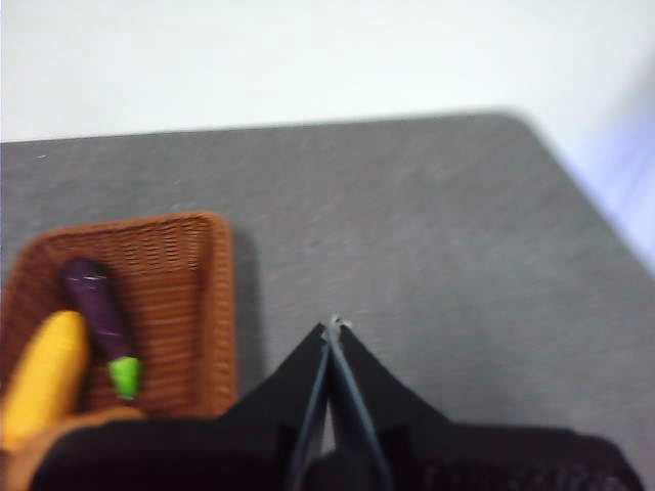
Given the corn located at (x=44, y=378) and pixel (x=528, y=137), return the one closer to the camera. corn located at (x=44, y=378)
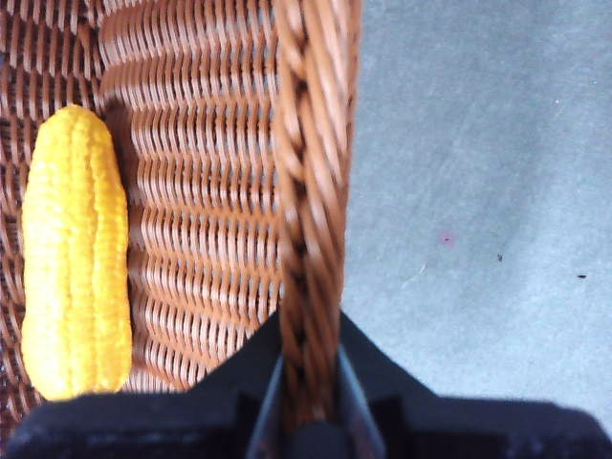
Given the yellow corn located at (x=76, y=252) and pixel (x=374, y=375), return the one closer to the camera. pixel (x=374, y=375)
